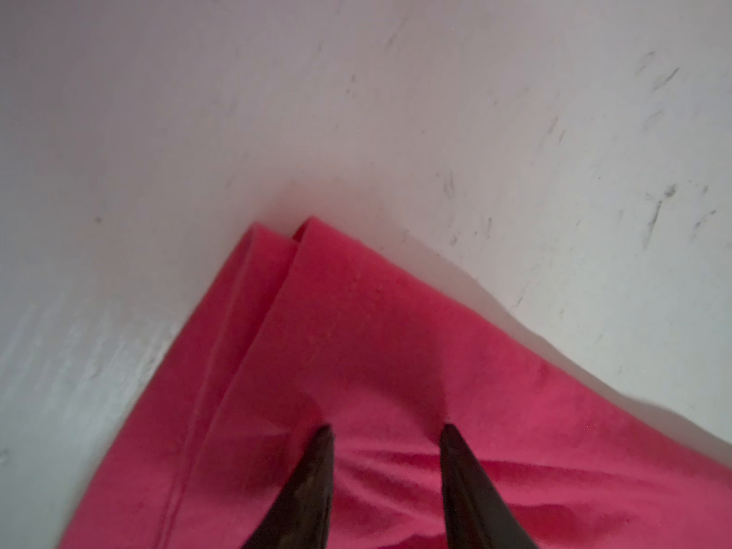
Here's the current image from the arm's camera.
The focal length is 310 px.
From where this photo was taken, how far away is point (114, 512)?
Roughly 8.8 centimetres.
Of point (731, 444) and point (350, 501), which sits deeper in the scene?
Point (731, 444), I'd say.
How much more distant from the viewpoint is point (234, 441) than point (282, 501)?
Around 2.2 centimetres, I think.
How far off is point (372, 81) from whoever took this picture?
It's about 7.7 centimetres away.
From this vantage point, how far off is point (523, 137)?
9.0 centimetres, roughly.
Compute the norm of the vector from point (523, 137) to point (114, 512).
Somewhere around 15.1 centimetres.
